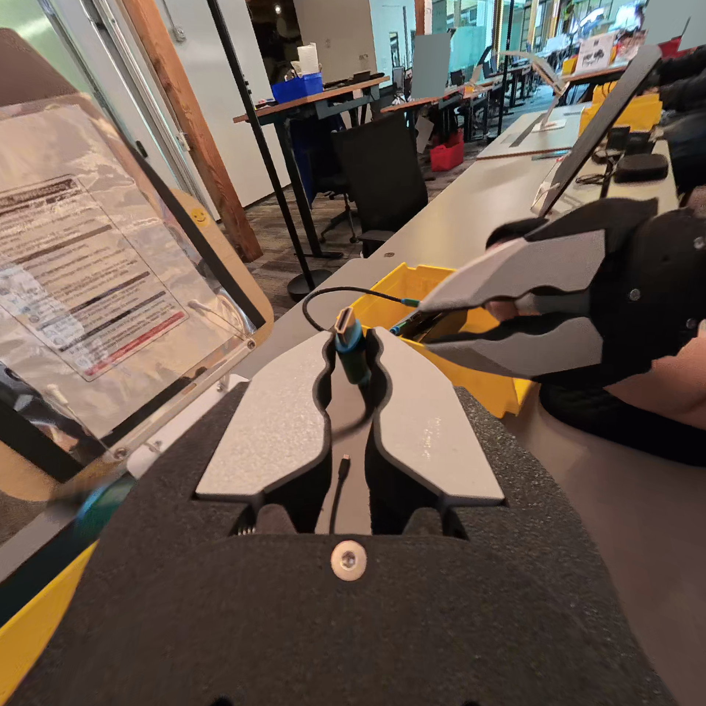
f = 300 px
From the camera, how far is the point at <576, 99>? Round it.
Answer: 4.2 m
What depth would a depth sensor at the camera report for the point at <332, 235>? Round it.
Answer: 3.2 m
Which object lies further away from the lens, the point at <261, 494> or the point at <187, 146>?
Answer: the point at <187, 146>
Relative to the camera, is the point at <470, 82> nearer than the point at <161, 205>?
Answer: no
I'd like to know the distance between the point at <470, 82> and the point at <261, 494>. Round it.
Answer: 5.9 m
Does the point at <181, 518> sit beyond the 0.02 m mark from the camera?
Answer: yes
